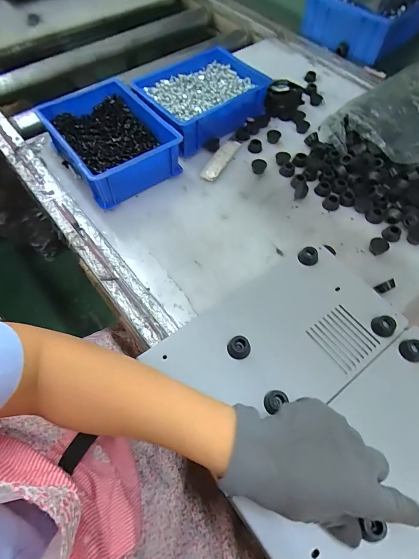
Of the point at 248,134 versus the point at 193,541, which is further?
the point at 248,134

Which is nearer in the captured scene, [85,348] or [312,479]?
[312,479]

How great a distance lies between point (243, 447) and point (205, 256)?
0.827ft

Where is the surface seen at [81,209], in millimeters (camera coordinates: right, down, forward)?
(-189, -104, 480)

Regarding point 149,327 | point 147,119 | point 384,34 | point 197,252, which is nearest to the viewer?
point 149,327

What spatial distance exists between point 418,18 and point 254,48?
0.348m

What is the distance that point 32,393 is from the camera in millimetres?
266

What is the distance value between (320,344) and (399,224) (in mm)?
229

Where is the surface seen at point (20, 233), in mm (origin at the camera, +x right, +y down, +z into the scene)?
(-772, -188, 1322)

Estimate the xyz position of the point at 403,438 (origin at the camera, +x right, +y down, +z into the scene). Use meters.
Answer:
(0.188, 0.154, 0.315)

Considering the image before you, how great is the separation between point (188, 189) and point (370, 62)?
1.741ft

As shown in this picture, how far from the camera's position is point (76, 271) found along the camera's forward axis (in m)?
1.390

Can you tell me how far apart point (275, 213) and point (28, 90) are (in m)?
0.661

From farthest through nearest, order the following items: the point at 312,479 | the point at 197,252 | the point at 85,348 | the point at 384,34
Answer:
the point at 384,34
the point at 197,252
the point at 85,348
the point at 312,479

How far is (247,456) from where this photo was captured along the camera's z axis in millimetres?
239

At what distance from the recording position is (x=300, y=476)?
9.01 inches

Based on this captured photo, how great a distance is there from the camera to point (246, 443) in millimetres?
243

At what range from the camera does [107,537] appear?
1.020ft

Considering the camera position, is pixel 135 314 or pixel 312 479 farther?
pixel 135 314

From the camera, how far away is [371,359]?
35.2cm

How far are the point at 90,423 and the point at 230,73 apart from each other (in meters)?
0.609

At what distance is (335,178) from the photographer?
509 mm

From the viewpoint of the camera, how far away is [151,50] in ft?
2.919
